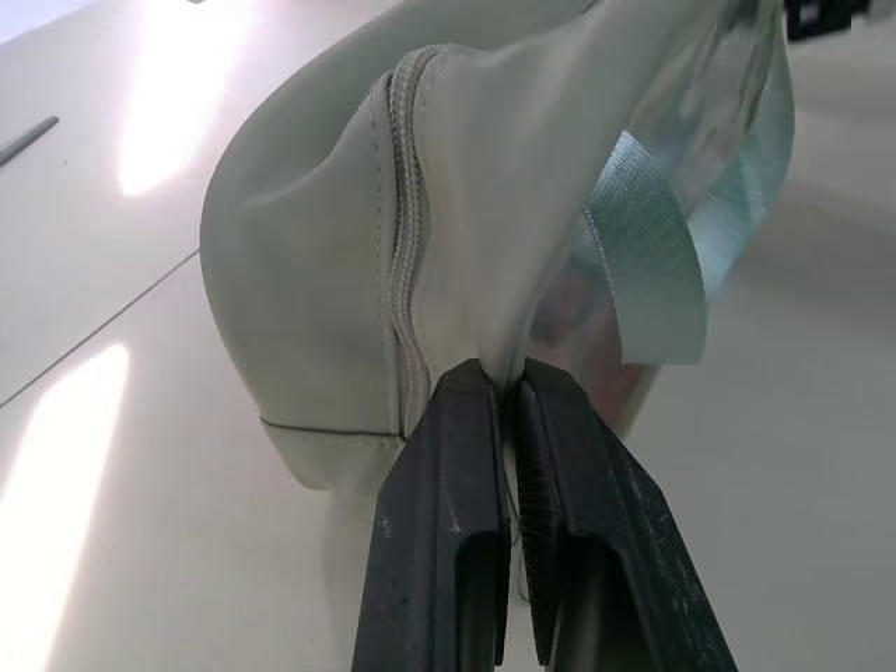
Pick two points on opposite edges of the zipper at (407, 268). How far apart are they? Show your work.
Physical size ≈ 8.3 cm
Edges: (402, 427), (415, 51)
Size in pixels = √((415 − 402)² + (427 − 51)²) = 376 px
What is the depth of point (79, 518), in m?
0.21
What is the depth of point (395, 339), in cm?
12.4
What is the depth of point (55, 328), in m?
0.28
